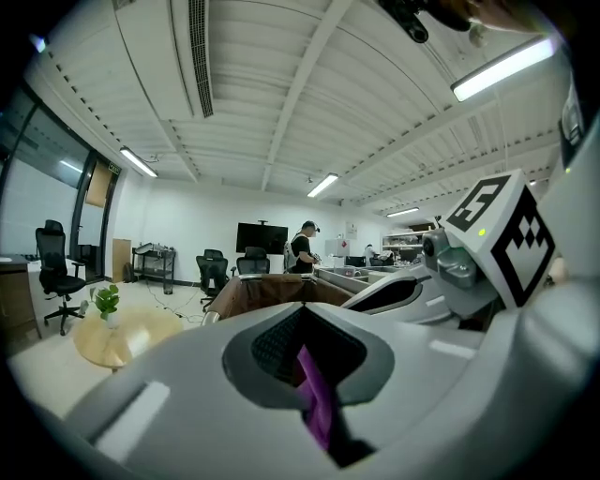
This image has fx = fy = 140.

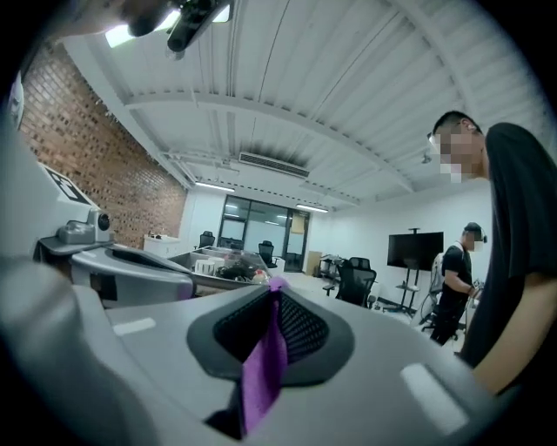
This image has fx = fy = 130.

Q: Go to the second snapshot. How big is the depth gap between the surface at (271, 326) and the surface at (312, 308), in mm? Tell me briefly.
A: By about 22 mm.
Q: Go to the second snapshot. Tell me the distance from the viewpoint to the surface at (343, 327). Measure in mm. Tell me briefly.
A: Estimated at 40 mm.
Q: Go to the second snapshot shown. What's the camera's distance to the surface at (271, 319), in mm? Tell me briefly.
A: The camera is 77 mm from the surface at (271, 319).
